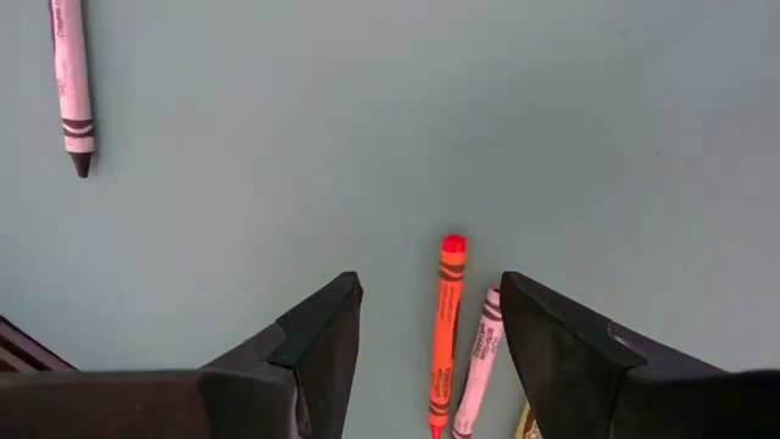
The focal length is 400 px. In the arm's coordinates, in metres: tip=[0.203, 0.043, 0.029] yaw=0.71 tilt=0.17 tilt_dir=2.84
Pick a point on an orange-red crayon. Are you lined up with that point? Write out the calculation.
Orange-red crayon: pixel (447, 329)
Going straight down, the gripper lands at: (430, 252)
Gap right in the picture ≈ 0.006 m
Gap up in the picture ≈ -0.028 m
Picture right, in the arm's axes = (cos(yaw), sin(yaw)) = (cos(0.71), sin(0.71)) = (0.758, 0.652)
Picture up, in the arm's axes = (-sin(yaw), cos(yaw)) = (-0.652, 0.758)
Move = gap right * picture right + gap up * picture up = 0.006 * (0.758, 0.652) + (-0.028) * (-0.652, 0.758) = (0.023, -0.017) m
Target = tip + move = (0.203, 0.043) + (0.023, -0.017) = (0.226, 0.026) m
Length of the move = sqrt(0.023^2 + (-0.017)^2) = 0.029 m
Lined up (within 0.02 m)? 0.029 >= 0.02, so no
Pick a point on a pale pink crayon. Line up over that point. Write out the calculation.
Pale pink crayon: pixel (478, 359)
Going straight down, the gripper lands at: (430, 252)
Gap right in the picture ≈ 0.019 m
Gap up in the picture ≈ -0.041 m
Picture right, in the arm's axes = (cos(yaw), sin(yaw)) = (cos(0.71), sin(0.71)) = (0.758, 0.652)
Picture up, in the arm's axes = (-sin(yaw), cos(yaw)) = (-0.652, 0.758)
Move = gap right * picture right + gap up * picture up = 0.019 * (0.758, 0.652) + (-0.041) * (-0.652, 0.758) = (0.041, -0.019) m
Target = tip + move = (0.203, 0.043) + (0.041, -0.019) = (0.244, 0.024) m
Length of the move = sqrt(0.041^2 + (-0.019)^2) = 0.045 m
Lined up before moving (within 0.02 m)? 0.045 >= 0.02, so no
